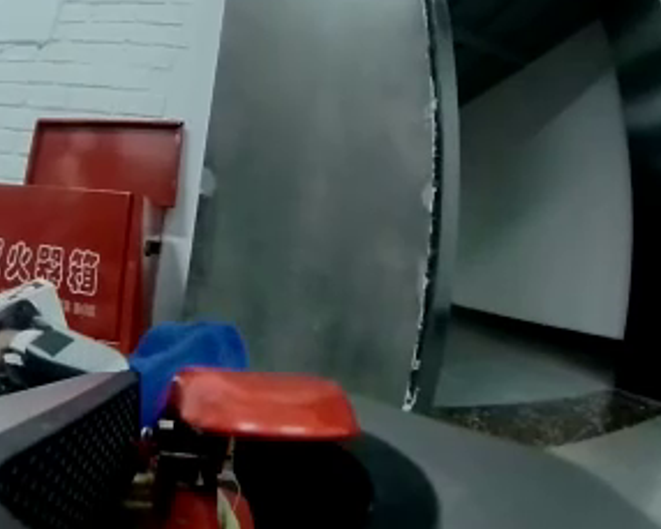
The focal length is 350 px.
How far does the point at column 440, row 229 lie from the point of view of this shot? [cm] Answer in JSON.
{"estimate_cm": 87.7}

Give the depth of the point at column 468, row 315 relative to the camera. [cm] Answer in JSON.
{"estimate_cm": 410.9}

The point at column 444, row 229 — depth? [cm] Answer in JSON.
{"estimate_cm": 88.1}

Depth reading at the point at column 114, row 299? [cm] Answer in JSON.
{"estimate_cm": 47.0}

